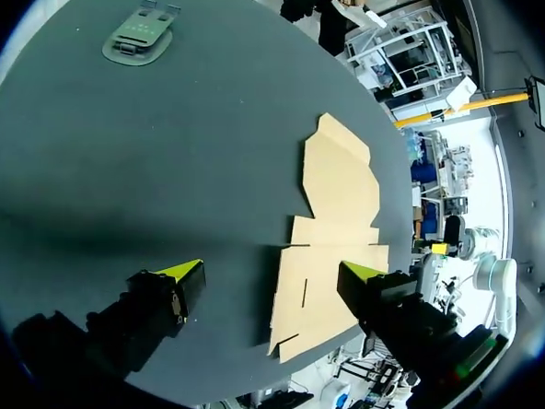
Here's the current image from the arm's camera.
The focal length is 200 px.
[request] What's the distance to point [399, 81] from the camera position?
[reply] Approx. 2339 mm
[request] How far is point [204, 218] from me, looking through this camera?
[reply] Approx. 179 mm
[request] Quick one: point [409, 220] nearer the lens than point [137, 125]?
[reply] Nope
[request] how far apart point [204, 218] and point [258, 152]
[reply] Approx. 98 mm
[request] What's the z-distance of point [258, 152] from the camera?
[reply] Approx. 220 mm
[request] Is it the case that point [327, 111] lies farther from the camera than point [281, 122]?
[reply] Yep
